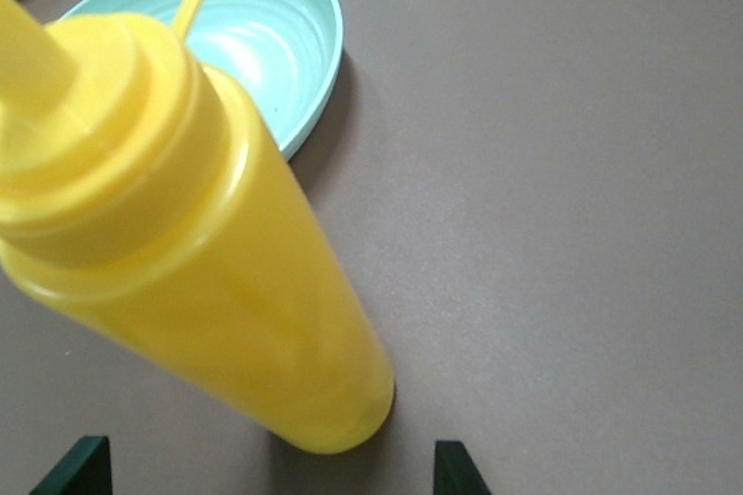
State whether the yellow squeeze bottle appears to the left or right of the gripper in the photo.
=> left
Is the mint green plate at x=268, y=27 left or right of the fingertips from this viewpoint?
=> left
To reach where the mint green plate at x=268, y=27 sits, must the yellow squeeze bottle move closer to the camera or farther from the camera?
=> farther
